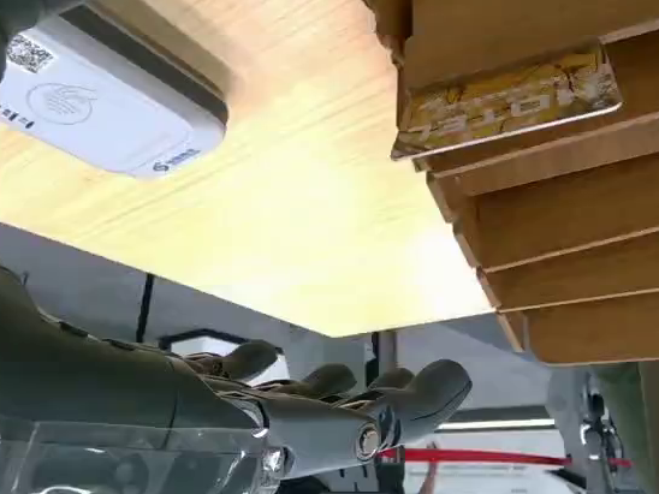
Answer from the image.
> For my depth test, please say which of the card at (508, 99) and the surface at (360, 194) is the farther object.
surface at (360, 194)
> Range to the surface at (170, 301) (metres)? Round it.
3.12
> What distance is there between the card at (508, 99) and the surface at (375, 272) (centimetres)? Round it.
39
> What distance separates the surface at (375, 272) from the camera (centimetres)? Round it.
52
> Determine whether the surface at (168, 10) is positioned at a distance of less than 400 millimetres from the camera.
Yes
